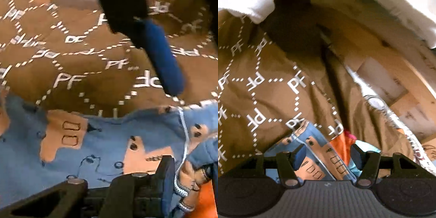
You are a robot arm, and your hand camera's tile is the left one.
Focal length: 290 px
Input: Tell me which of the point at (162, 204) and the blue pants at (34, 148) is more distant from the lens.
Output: blue pants at (34, 148)
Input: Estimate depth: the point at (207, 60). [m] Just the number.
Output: 0.281
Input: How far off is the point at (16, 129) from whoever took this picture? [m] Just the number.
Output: 0.283
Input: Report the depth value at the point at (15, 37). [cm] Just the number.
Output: 47.8
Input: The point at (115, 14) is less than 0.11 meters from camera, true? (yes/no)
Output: no
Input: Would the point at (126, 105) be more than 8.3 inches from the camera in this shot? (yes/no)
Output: yes
